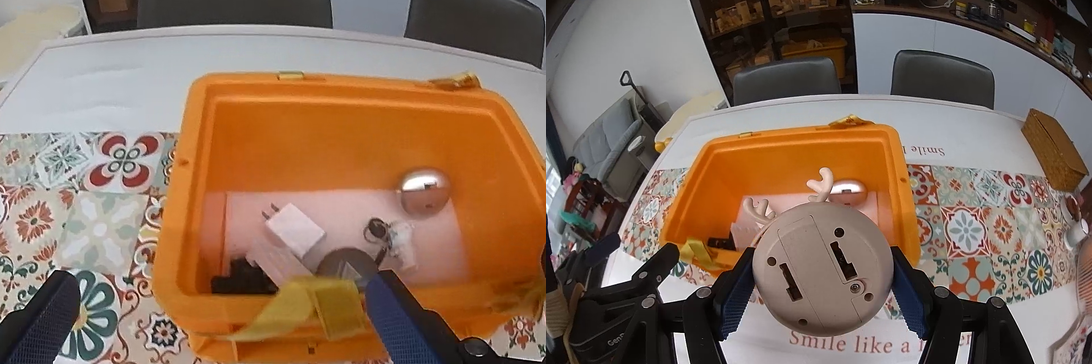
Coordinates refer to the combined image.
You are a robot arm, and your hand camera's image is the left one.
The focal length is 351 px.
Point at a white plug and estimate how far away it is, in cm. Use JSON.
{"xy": [296, 232], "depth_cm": 30.4}
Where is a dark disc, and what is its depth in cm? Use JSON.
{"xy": [347, 266], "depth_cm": 27.2}
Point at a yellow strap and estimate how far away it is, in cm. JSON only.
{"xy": [307, 309], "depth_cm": 15.0}
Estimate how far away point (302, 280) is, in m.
0.152
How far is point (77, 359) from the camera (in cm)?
27.0
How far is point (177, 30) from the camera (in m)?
0.629
